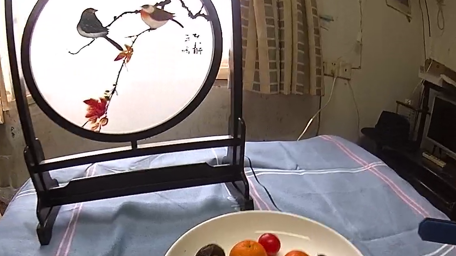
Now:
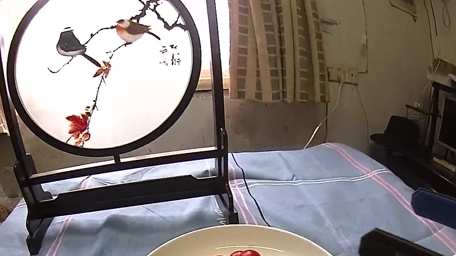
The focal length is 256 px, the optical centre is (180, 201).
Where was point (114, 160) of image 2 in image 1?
[131, 146]
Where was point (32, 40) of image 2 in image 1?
[50, 20]
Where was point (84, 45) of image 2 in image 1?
[106, 27]
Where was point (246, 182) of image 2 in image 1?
[253, 170]
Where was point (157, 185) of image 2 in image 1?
[173, 172]
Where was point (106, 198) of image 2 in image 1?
[120, 185]
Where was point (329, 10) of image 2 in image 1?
[327, 7]
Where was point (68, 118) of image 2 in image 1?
[86, 102]
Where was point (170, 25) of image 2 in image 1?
[194, 14]
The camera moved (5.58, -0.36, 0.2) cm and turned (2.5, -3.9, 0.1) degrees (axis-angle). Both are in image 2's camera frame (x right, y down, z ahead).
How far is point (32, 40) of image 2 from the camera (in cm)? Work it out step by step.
In image 1: (50, 20)
Lens distortion: too large to triangulate
Depth by eye ≈ 27.6 cm
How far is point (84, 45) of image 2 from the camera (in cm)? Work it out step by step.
In image 1: (106, 27)
Lens distortion: too large to triangulate
Depth by eye ≈ 30.2 cm
